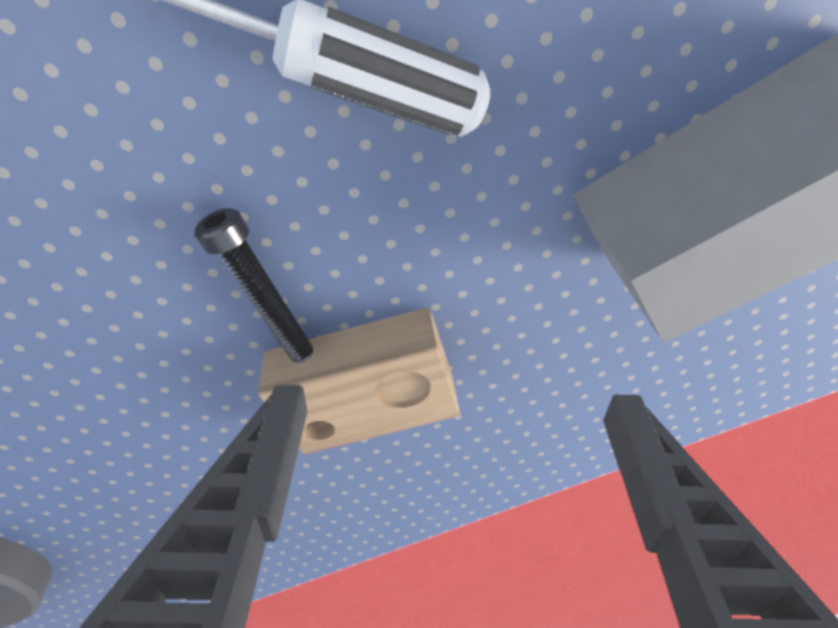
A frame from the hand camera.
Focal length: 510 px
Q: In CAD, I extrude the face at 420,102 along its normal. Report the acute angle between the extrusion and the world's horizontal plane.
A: 81 degrees
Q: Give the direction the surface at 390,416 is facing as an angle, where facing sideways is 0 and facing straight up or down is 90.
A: 90 degrees
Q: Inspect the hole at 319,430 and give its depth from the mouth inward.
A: 0.7 cm
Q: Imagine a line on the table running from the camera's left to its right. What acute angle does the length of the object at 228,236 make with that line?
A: 74 degrees
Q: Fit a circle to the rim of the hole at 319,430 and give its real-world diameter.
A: 1.3 cm
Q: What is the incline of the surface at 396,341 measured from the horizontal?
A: 90 degrees
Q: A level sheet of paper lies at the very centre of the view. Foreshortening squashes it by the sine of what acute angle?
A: 48 degrees
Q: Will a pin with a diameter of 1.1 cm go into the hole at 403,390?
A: yep
